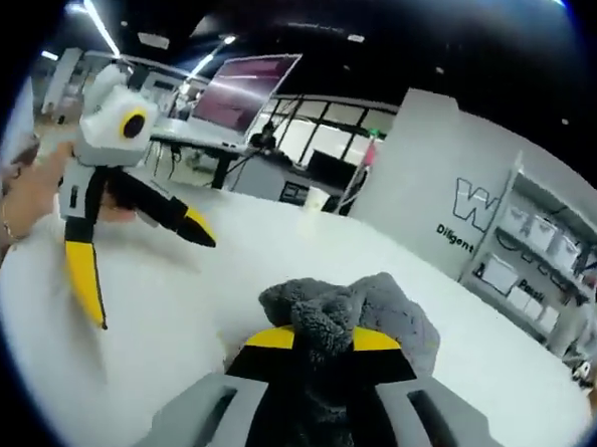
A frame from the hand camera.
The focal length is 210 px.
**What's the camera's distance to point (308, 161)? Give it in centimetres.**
439 cm.

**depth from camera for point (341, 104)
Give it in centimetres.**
389 cm.

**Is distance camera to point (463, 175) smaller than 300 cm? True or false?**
True.

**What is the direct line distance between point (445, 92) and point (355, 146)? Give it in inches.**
77 in.

